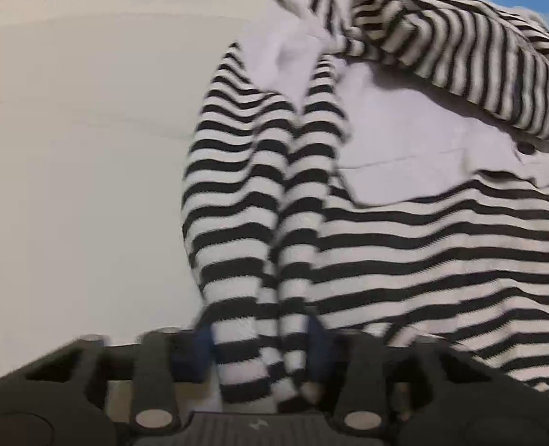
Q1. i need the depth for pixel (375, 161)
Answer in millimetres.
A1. Its depth is about 214 millimetres.

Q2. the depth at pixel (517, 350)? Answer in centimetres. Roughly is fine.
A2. 16 centimetres or so.

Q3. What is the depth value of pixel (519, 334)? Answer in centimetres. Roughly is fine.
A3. It's 17 centimetres away.

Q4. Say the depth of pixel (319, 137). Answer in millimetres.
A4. The depth is 208 millimetres.

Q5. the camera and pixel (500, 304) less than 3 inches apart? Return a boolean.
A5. false

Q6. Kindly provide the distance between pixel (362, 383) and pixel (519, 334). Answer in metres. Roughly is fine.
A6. Around 0.16 metres, point to point.

